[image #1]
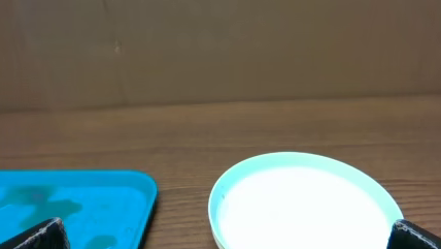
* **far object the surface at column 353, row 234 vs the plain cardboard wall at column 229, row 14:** plain cardboard wall at column 229, row 14
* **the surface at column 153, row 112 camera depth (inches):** 23.9
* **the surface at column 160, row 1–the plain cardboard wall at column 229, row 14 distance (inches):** 4.5
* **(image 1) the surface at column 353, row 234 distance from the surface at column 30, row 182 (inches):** 15.2
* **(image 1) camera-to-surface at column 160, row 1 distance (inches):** 21.5
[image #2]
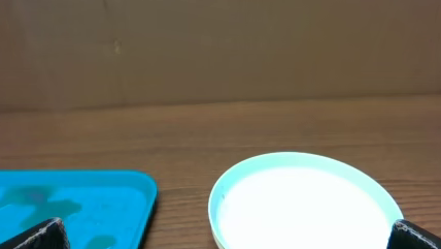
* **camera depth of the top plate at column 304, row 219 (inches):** 13.4
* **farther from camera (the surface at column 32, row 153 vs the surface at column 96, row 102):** surface at column 96, row 102
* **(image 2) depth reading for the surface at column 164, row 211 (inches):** 14.8
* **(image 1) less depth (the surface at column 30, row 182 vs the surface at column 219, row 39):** surface at column 30, row 182
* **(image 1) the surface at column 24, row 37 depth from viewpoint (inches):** 22.8
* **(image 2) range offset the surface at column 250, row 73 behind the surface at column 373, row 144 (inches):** 5.3
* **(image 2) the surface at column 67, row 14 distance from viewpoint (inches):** 22.0
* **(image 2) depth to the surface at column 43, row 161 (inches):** 18.9
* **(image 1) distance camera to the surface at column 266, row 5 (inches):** 21.4
